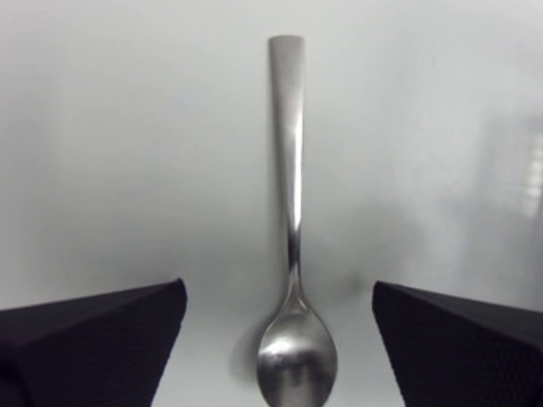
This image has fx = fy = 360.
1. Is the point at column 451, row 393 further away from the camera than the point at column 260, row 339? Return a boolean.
False
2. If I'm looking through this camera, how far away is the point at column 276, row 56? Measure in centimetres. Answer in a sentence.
The distance from the camera to the point at column 276, row 56 is 11.2cm.
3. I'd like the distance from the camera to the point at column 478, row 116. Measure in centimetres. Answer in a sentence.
The camera depth at the point at column 478, row 116 is 11.0cm.
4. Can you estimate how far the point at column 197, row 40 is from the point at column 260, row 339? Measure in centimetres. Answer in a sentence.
The vector from the point at column 260, row 339 to the point at column 197, row 40 has a length of 10.9cm.
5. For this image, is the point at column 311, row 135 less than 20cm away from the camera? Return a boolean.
True
